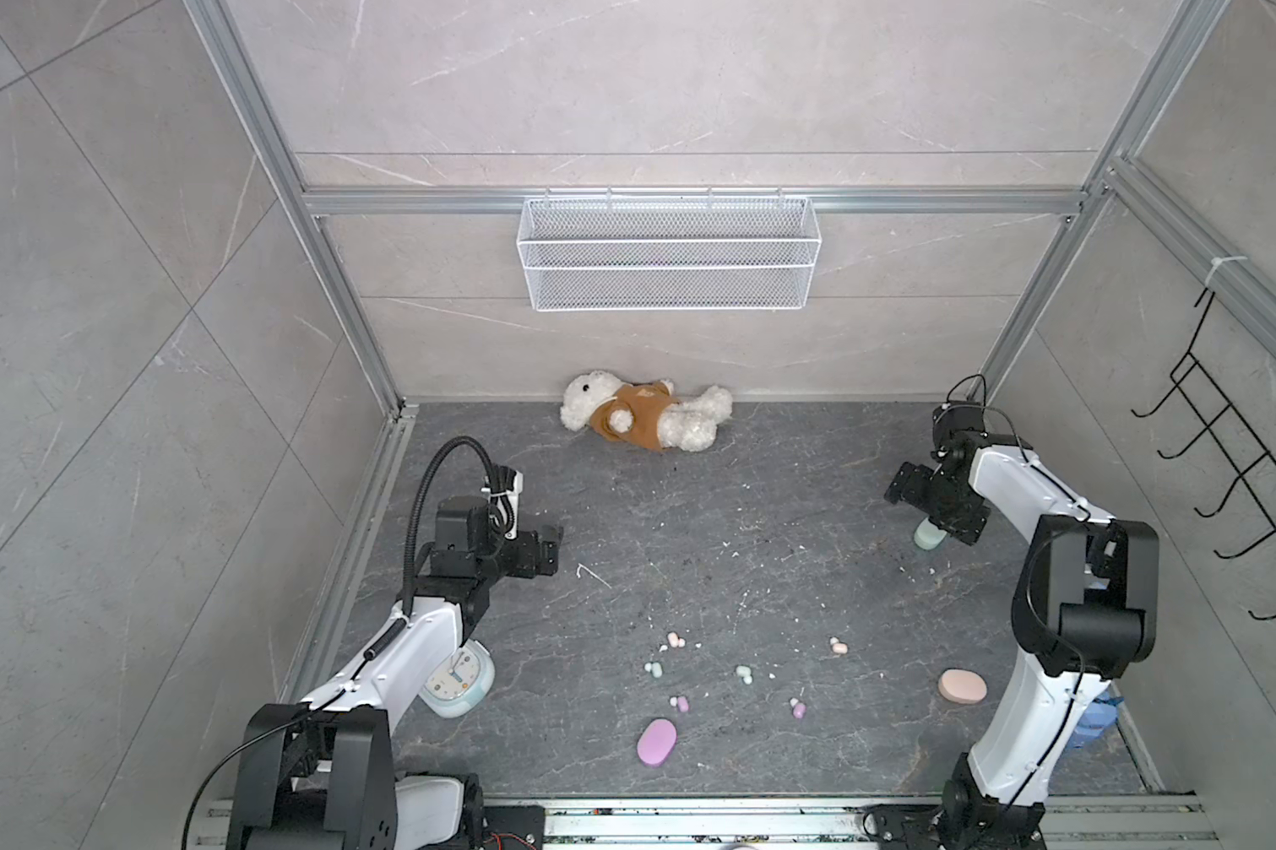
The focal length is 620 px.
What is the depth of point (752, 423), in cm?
120.2
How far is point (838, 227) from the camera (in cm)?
99.1
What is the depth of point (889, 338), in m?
1.161
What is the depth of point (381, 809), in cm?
43.8
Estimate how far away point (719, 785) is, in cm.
79.5
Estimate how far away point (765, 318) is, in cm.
111.8
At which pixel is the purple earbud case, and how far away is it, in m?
(658, 739), 0.808 m
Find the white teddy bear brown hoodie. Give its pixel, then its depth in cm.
(648, 412), 109.2 cm
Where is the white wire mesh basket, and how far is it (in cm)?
(604, 262), 95.8 cm
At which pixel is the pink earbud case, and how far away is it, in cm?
(956, 684), 85.6 cm
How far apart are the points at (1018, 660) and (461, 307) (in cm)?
97.7
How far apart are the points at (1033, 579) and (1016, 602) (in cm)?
3.9
